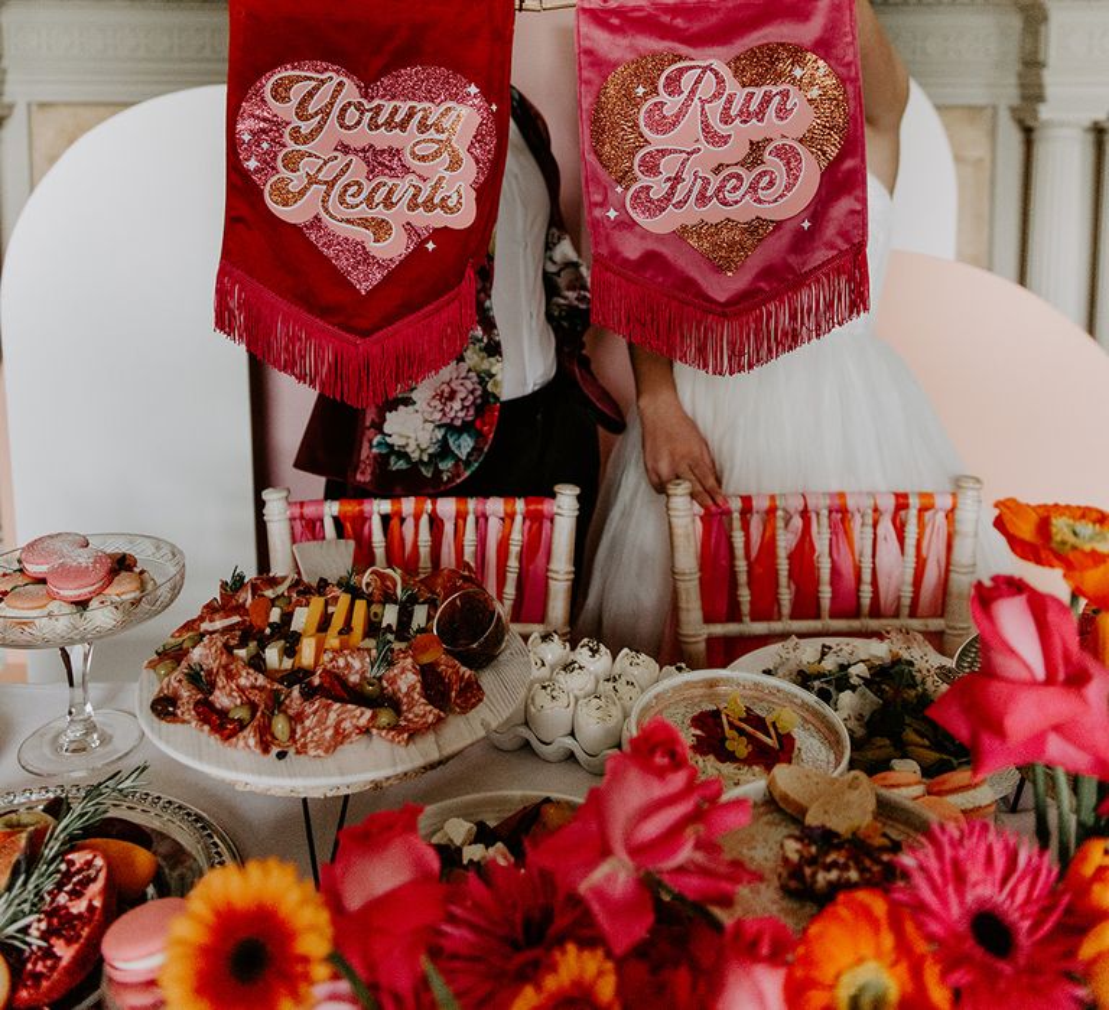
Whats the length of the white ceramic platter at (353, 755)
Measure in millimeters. 327
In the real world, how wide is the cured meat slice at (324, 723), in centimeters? 7.5
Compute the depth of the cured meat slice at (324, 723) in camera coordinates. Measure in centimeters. 146.0
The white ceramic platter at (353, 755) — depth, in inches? 56.5
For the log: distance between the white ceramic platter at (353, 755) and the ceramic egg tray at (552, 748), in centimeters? 30.8
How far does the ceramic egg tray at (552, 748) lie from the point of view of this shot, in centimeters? 168.1
